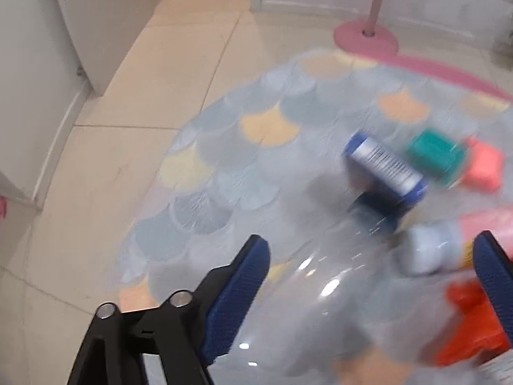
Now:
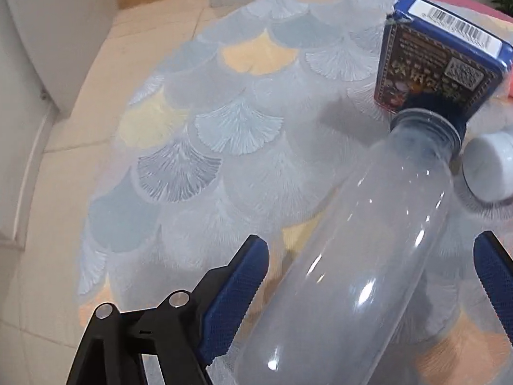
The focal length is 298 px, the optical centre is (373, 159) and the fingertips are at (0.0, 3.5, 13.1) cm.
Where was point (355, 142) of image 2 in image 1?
[326, 212]
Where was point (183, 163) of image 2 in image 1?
[207, 208]
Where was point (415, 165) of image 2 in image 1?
[354, 243]
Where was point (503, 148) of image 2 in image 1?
[424, 241]
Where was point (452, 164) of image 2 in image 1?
[391, 241]
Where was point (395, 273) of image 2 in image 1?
[328, 313]
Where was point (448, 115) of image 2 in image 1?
[389, 213]
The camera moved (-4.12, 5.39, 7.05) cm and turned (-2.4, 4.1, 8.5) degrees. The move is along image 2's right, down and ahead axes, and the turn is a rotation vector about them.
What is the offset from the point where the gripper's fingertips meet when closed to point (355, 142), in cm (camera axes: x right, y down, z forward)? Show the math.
In image 1: (326, 212)
Lens distortion: small
Without the rotation = (326, 212) rotated by (2.4, -4.1, -8.5) degrees = (312, 208)
Shift in y = 208 − 142 = 66 px
Pixels from centre = 208 − 159 = 49 px
Depth = (focal length × move down − pixels from centre × move ahead) / shift = (298 × 5.39 − 49 × 7.05) / 66 = (1606.22 − 345.45) / 66 = 1260.77 / 66 = 19.1 cm
Right of the camera = (x − centre x) × depth / focal length = (355 − 373) × 19.1 / 298 = -1.2 cm
Down from the camera = (y − centre y) × depth / focal length = (142 − 159) × 19.1 / 298 = -1.1 cm
Offset = (right, down, depth) − fingertips = (-1.2, -1.1, 19.1) − (0.0, 3.5, 13.1) = (-1.2, -4.6, 6.0) cm
Between the fingers? no
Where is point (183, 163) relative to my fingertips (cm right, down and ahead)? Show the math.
In image 1: (207, 208)
Lens distortion: too large to triangulate
Depth by eye ≈ 15.1 cm
Right of the camera ≈ -11.3 cm
Down from the camera ≈ 0.3 cm
Offset = (right, down, depth) − fingertips = (-11.3, 0.3, 15.1) − (0.0, 3.5, 13.1) = (-11.3, -3.2, 2.0) cm
Between the fingers? no
